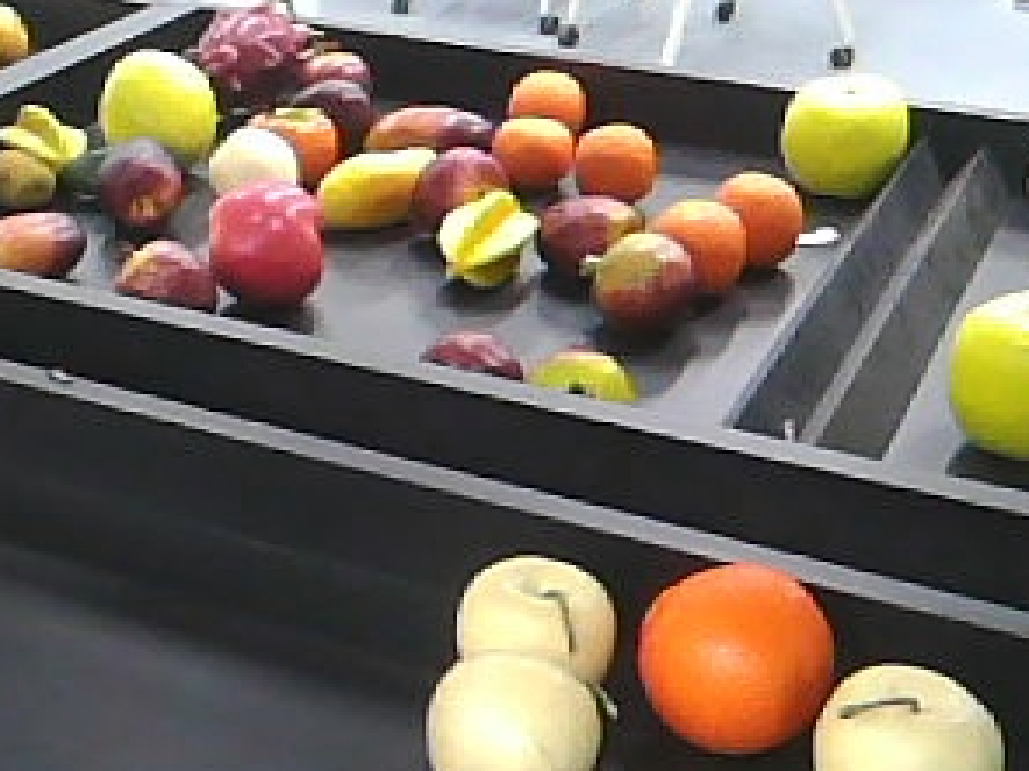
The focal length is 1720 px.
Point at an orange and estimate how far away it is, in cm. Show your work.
Position in the image: (737, 643)
Edges: (640, 657), (831, 657)
Apparent size = 831 - 640 = 191 px
True size ≈ 9.0 cm
Distance from the camera = focal length × true size / apparent size = 1720 × 9.0 / 191 = 81.0 cm
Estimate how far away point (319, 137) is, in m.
1.516
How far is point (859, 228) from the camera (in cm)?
135.1
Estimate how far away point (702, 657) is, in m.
0.819
